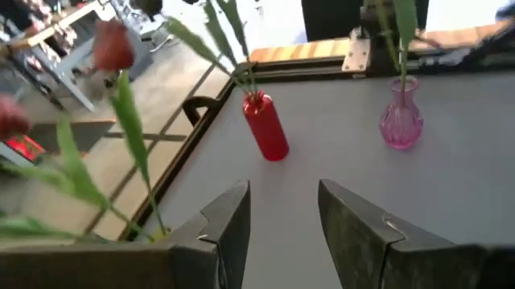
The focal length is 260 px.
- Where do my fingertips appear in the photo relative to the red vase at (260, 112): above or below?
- below
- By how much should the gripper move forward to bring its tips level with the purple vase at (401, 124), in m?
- roughly 0.267 m
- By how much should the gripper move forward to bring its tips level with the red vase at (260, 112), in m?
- roughly 0.299 m
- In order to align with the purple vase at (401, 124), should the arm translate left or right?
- right
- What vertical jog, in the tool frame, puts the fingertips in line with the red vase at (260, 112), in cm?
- 3.2 cm down
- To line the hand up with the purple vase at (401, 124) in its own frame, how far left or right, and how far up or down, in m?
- 0.192 m to the right; 0.041 m down
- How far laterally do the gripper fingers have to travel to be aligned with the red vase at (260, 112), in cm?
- 1.1 cm to the left
